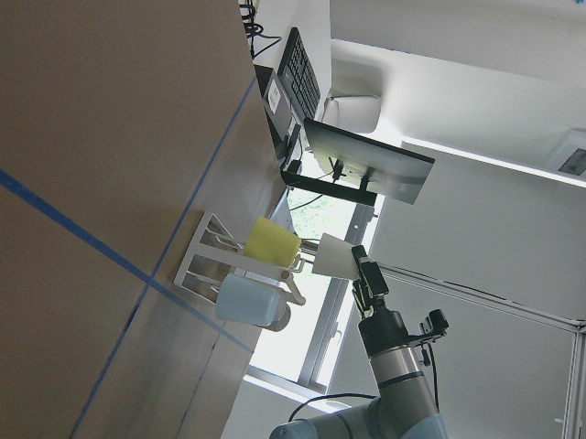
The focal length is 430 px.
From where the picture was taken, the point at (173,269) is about 0.67 metres away.
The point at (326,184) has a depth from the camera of 1.24 metres.
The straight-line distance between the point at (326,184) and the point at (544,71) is 1.48 metres.
